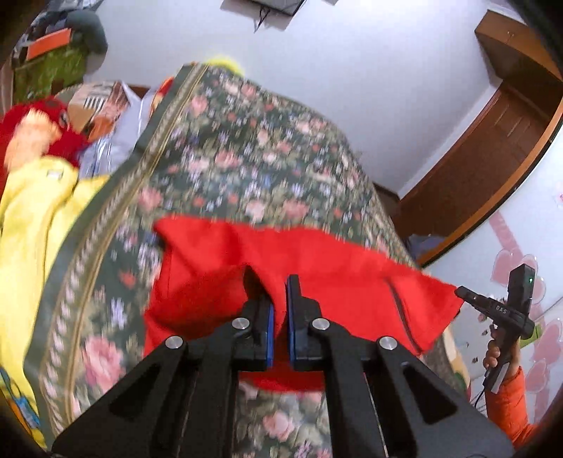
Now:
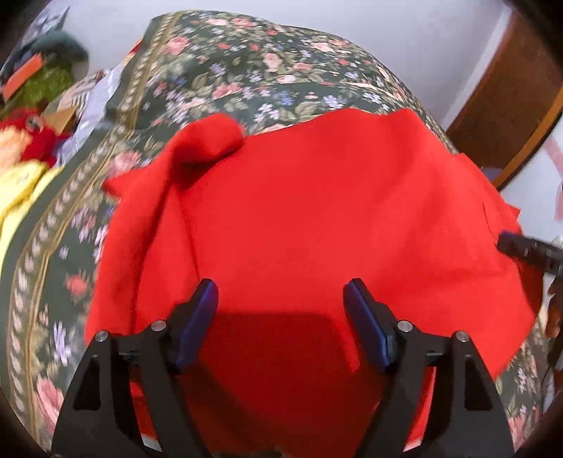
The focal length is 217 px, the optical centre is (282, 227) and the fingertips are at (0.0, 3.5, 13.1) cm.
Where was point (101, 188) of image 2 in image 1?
[136, 215]
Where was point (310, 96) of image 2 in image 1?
[283, 181]
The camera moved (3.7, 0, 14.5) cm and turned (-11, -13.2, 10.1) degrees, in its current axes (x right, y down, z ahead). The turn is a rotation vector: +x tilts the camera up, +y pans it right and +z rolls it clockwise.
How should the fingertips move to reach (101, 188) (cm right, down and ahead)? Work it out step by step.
In image 1: (136, 215)
Lens distortion: too large to triangulate
Estimated depth: about 17.0 cm
Right of the camera: about -19.5 cm
Down from the camera: about -4.2 cm
From the fingertips = (right, down, depth) - fingertips = (-19.5, -4.2, 17.0) - (0.0, 3.5, 13.1) = (-19.5, -7.7, 3.9) cm
If I closed now, would that point be between the fingertips? no
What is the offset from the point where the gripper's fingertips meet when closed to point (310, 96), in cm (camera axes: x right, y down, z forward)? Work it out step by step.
In image 1: (283, 181)
Lens distortion: too large to triangulate
Estimated depth: about 24.7 cm
Right of the camera: about 3.7 cm
Down from the camera: about -17.4 cm
From the fingertips = (right, down, depth) - fingertips = (3.7, -17.4, 24.7) - (0.0, 3.5, 13.1) = (3.7, -20.9, 11.6) cm
If I closed now, would that point be between the fingertips? no
